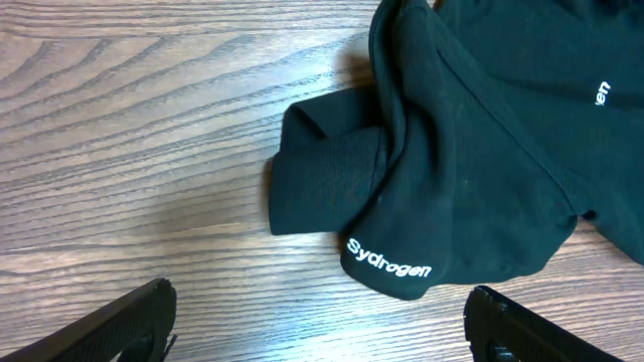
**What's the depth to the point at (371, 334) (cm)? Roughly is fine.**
Looks like 23 centimeters.

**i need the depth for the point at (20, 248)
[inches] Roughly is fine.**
The camera is 7 inches from the point at (20, 248).

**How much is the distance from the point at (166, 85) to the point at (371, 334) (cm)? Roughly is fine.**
~21 centimeters

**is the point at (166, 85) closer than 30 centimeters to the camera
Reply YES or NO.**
YES

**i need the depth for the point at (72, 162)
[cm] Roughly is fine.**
19 centimeters.

